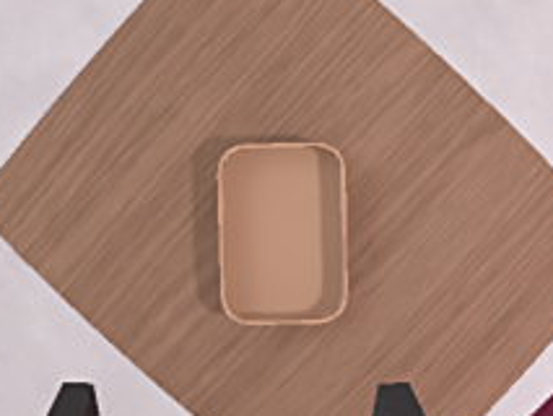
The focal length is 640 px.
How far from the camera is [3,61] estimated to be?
0.43 meters

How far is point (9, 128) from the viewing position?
0.44 metres

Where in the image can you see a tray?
(281, 232)

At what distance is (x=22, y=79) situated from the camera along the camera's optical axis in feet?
1.43

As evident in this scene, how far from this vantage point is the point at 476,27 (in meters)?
0.43

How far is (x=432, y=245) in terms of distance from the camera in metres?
0.44

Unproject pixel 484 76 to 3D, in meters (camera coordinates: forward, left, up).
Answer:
(0.431, -0.149, 0.092)

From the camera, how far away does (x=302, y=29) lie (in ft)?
1.41

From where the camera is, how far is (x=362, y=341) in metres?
0.44

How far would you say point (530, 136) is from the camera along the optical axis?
433mm
